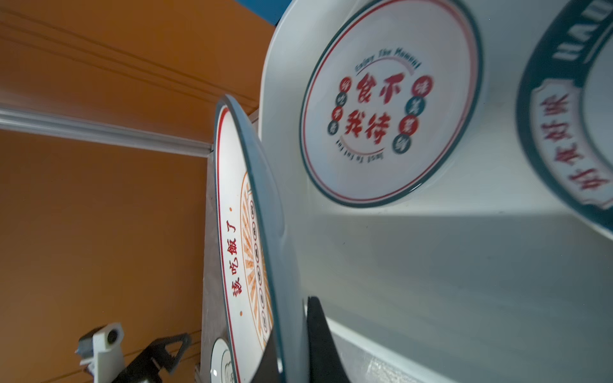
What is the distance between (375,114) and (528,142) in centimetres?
12.0

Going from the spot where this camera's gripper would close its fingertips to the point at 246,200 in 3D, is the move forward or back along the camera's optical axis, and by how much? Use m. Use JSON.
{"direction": "forward", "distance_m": 0.077}

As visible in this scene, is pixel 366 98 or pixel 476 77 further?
pixel 366 98

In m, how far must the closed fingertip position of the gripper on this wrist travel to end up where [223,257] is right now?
0.149

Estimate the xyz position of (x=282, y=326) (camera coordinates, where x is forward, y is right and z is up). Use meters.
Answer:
(0.061, -0.005, -0.038)

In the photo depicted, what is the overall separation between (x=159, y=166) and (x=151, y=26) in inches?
20.47

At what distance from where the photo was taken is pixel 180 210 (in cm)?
75.9

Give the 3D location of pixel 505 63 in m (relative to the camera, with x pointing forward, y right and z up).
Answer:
(0.170, 0.163, 0.091)

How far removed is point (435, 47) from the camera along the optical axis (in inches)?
7.19

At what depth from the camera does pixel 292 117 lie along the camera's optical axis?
1.042 feet

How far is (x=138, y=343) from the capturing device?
2.166 ft

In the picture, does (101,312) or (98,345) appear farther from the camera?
(101,312)

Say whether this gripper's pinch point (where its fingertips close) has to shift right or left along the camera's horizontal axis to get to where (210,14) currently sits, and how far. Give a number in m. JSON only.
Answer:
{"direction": "left", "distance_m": 0.121}

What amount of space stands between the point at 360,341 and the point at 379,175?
13.6 cm

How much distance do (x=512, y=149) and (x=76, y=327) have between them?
96.2cm

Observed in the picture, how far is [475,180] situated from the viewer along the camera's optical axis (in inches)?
7.07

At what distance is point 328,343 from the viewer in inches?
2.65

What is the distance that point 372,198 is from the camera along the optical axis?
208mm

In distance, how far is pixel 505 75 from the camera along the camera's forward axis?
0.556 feet

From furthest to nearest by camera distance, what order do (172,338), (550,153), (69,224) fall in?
(69,224) > (172,338) > (550,153)

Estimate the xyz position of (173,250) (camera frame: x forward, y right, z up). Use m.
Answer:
(0.735, -0.429, -0.207)

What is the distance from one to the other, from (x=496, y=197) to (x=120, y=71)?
0.590 metres

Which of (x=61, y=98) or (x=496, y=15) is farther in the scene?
(x=61, y=98)

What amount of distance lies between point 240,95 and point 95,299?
0.680 meters

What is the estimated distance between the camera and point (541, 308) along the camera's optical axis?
0.149 meters

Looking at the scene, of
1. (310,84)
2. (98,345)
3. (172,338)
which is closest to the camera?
(310,84)

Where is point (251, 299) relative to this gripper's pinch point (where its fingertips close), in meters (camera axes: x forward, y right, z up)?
(0.085, -0.039, -0.038)
